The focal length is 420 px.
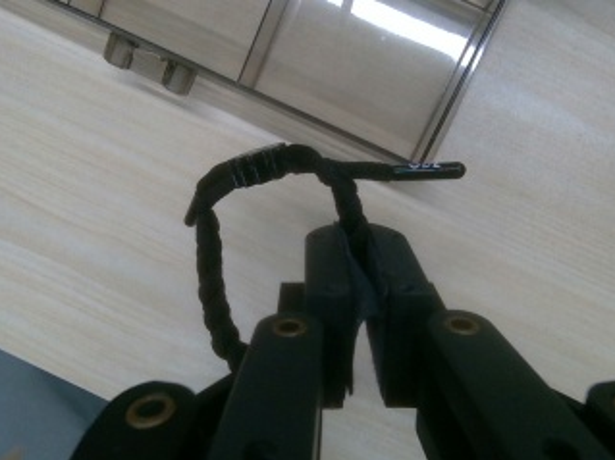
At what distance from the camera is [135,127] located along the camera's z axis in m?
0.180

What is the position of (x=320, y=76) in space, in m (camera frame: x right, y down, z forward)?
(0.006, -0.062, 0.169)

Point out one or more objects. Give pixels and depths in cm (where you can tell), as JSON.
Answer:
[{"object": "box wall", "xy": [359, 66], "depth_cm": 16.6}, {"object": "black braided cord", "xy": [218, 280]}]

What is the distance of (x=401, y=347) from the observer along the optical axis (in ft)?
0.255

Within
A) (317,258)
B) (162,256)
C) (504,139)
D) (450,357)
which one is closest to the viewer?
(450,357)

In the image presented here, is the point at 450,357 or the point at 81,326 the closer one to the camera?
the point at 450,357

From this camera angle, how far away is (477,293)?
0.567ft

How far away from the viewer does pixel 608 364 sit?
171mm

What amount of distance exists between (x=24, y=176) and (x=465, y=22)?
0.198m

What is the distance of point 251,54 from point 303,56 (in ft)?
0.070

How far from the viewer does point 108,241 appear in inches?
7.37

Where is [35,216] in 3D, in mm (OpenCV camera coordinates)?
(-122, -6, 190)

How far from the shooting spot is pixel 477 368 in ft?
0.199

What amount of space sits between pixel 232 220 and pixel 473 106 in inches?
4.26

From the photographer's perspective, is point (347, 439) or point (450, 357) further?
point (347, 439)

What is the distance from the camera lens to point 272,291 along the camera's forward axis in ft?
0.596

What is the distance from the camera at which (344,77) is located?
0.168 metres
